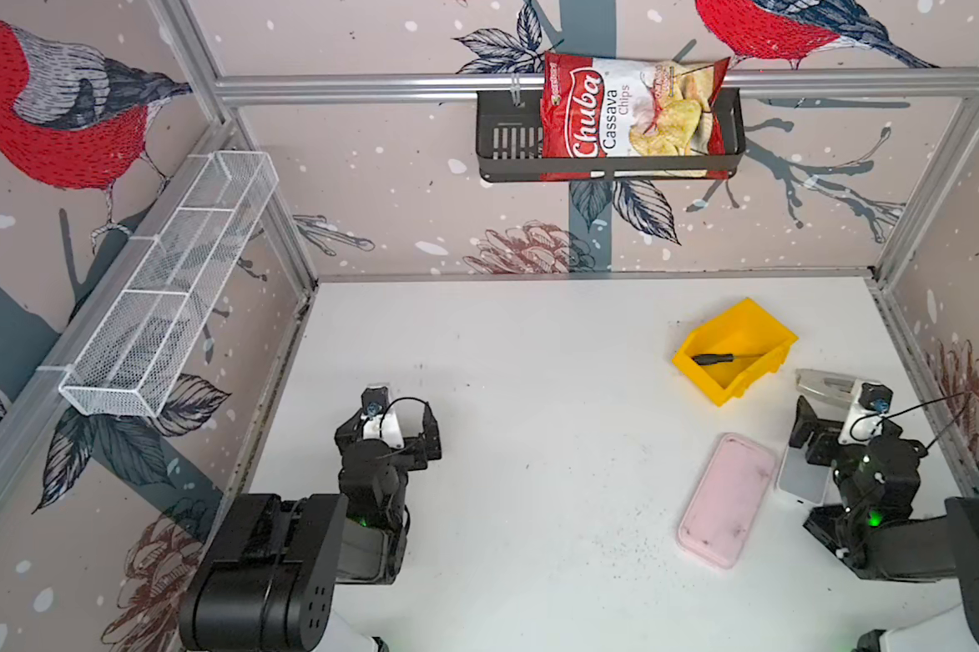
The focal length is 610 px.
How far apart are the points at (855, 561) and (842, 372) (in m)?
0.45
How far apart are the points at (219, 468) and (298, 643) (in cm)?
65.0
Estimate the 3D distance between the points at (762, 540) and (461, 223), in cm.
76.9
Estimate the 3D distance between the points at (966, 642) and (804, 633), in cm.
32.0
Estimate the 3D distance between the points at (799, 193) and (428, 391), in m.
0.78
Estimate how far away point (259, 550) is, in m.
0.53
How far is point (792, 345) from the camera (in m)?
1.03
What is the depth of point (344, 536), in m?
0.53
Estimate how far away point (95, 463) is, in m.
0.73
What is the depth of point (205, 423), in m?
0.95
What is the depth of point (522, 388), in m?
1.06
